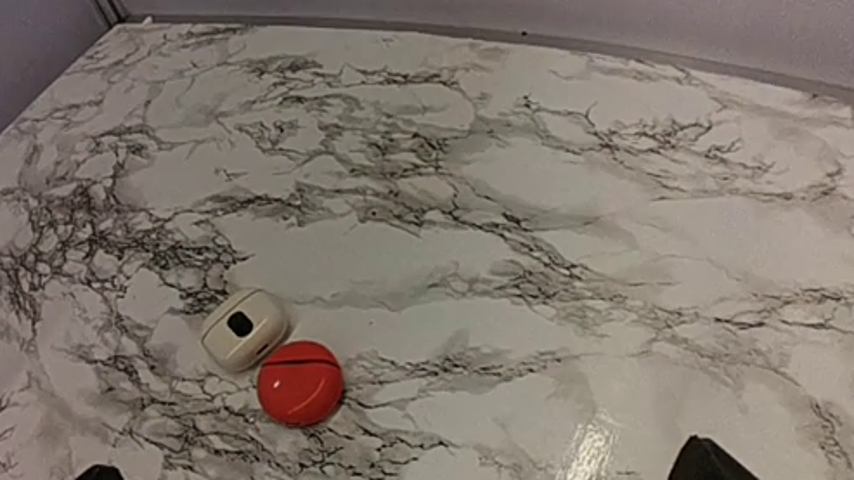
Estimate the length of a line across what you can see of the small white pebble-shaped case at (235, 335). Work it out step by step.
Real size ≈ 5.3 cm
Opposite edges: (212, 356), (278, 300)
Size in pixels = √((278 - 212)² + (356 - 300)²) = 87 px
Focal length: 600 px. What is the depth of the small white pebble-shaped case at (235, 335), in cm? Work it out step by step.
Depth = focal length · real size / size in pixels = 600 · 5.3 / 87 = 36.6 cm
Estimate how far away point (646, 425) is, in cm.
26.4
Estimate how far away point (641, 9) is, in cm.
45.1
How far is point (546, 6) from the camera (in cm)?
50.0
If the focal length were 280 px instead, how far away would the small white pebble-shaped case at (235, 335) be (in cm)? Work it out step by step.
Depth = focal length · real size / size in pixels = 280 · 5.3 / 87 = 17.1 cm
